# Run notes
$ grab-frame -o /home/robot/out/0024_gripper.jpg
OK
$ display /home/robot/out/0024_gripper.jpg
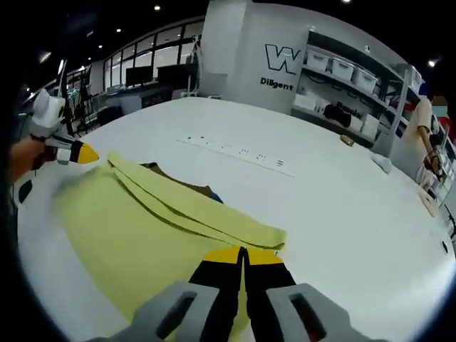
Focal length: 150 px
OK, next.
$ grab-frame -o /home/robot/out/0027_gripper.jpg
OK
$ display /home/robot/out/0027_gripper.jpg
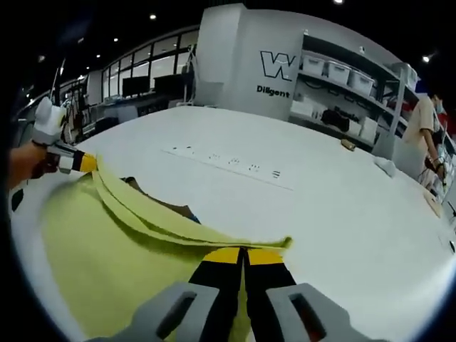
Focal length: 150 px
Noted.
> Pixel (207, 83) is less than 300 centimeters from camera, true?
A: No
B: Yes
B: Yes
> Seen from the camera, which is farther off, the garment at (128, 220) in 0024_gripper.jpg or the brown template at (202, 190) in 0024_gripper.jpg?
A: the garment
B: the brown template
B: the brown template
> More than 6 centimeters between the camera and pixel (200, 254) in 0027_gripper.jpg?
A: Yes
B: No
A: Yes
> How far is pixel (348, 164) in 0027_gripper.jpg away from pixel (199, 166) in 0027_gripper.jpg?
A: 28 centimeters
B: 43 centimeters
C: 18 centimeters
B: 43 centimeters
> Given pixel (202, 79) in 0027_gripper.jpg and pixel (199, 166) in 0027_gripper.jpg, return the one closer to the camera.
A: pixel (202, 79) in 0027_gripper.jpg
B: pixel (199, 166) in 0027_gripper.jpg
B: pixel (199, 166) in 0027_gripper.jpg
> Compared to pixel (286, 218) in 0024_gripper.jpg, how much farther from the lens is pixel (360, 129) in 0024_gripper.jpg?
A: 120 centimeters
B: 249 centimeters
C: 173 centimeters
A: 120 centimeters
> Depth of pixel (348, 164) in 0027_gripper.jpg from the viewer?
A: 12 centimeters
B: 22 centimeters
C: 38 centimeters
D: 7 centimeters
C: 38 centimeters
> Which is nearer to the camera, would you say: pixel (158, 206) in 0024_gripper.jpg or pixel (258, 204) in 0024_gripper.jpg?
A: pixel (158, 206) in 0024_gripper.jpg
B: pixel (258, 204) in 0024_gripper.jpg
A: pixel (158, 206) in 0024_gripper.jpg
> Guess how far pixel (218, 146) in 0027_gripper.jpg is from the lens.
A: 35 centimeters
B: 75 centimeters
A: 35 centimeters
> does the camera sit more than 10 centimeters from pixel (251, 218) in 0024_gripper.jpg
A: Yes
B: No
A: Yes
